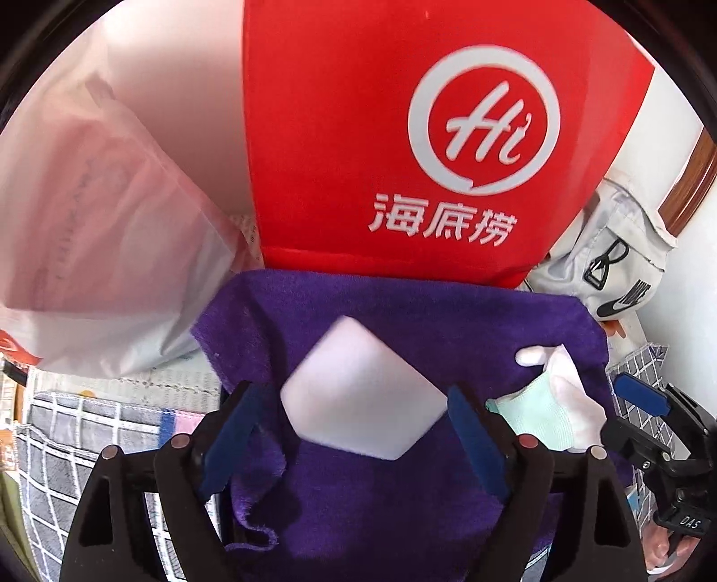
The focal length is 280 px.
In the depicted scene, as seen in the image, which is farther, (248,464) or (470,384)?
(470,384)

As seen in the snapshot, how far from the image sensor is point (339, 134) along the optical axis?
103 mm

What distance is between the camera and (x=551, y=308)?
219 millimetres

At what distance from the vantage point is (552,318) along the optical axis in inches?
8.73

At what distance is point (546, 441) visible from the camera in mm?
156

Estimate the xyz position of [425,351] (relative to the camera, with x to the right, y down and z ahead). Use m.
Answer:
(0.053, 0.030, 0.198)

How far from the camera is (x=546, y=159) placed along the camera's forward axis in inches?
4.24

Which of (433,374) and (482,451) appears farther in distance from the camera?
(433,374)

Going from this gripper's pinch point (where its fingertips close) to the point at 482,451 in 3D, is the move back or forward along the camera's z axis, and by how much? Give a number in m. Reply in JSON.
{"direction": "back", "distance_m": 0.056}

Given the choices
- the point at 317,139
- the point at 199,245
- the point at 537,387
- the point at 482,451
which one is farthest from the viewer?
the point at 537,387

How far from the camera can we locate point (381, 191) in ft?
0.435

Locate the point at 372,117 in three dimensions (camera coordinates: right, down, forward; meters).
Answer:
(0.008, -0.083, 0.096)

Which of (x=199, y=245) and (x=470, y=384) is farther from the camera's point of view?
(x=470, y=384)

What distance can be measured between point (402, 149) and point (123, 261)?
0.452 ft

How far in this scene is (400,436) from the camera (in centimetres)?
13.7

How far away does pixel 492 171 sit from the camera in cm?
11.9

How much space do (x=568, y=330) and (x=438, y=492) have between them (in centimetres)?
20.6

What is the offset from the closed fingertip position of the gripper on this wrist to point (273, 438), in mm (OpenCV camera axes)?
(-44, 36, 6)

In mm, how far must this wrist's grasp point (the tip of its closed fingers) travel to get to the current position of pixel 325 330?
64

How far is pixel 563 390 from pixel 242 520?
23.6 centimetres

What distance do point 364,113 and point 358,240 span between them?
8.0 cm

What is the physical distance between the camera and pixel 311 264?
0.592 ft

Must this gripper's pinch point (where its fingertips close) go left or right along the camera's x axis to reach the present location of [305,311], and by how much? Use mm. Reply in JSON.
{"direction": "left", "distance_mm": 32}

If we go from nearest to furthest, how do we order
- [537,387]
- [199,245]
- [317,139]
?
[317,139]
[199,245]
[537,387]

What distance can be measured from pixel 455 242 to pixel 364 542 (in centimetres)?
20.0

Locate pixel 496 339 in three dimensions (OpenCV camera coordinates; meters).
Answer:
(0.122, 0.024, 0.214)

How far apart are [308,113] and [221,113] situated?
127mm
